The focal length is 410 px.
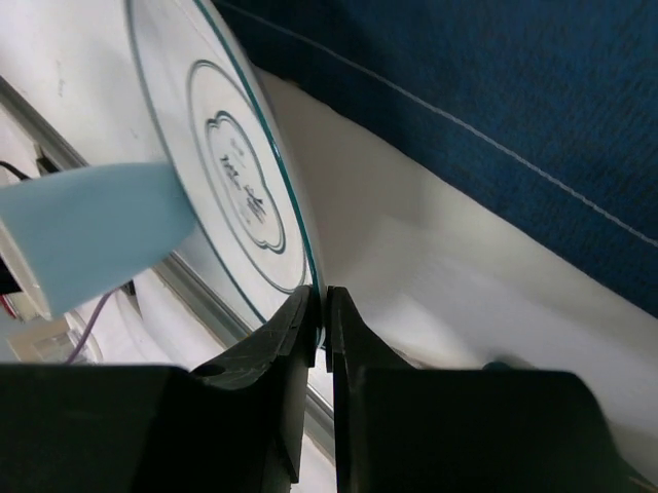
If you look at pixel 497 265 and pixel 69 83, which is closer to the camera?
pixel 497 265

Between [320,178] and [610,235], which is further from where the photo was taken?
[320,178]

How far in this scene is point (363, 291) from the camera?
19.8 centimetres

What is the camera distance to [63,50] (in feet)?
1.050

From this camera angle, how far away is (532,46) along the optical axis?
0.108 meters

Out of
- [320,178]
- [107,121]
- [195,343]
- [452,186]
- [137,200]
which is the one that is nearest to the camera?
[452,186]

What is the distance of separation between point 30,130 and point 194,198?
1.136 ft

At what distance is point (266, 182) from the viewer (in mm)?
188

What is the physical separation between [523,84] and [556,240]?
4.8 centimetres

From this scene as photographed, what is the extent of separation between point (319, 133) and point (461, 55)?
0.071 metres

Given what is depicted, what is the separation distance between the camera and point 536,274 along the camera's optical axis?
0.136 meters

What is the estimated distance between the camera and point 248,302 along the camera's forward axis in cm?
27.3

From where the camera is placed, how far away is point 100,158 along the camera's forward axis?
0.362 metres

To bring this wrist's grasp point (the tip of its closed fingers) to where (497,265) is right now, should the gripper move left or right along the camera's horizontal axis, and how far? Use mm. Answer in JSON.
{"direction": "right", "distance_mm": 63}

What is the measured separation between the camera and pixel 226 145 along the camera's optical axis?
202 millimetres

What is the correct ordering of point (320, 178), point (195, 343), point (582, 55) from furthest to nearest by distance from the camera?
1. point (195, 343)
2. point (320, 178)
3. point (582, 55)

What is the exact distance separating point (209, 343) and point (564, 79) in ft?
1.070

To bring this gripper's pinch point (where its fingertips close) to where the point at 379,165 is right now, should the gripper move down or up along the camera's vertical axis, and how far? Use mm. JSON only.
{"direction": "up", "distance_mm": 50}

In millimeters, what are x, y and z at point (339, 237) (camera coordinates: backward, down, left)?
(-193, -3, -1)

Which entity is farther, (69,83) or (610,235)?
(69,83)

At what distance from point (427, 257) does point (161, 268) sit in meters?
0.282

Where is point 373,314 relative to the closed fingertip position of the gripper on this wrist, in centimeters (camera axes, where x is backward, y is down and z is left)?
(-5.1, 1.6, -2.3)

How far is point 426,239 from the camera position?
0.160 m

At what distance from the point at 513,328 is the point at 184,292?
0.286 metres

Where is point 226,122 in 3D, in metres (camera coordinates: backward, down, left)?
(-0.192, -0.058, 0.053)

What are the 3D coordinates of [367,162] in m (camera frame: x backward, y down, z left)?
(-0.164, -0.033, -0.012)

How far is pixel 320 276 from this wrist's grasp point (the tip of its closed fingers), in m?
0.017
